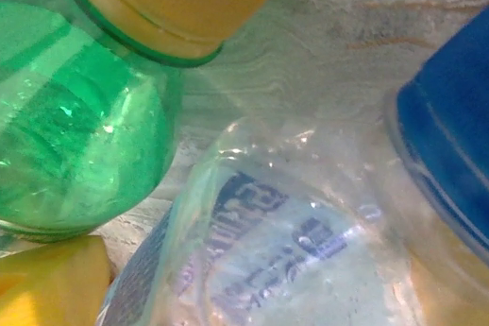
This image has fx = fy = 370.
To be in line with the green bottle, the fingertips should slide 3.3 centimeters left.
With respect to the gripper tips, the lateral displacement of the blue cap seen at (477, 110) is 4.1 centimeters right.
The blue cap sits 7.0 centimeters from the camera.
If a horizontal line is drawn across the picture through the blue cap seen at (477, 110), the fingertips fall below it.
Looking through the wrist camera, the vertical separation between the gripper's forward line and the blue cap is 4.2 centimeters up.
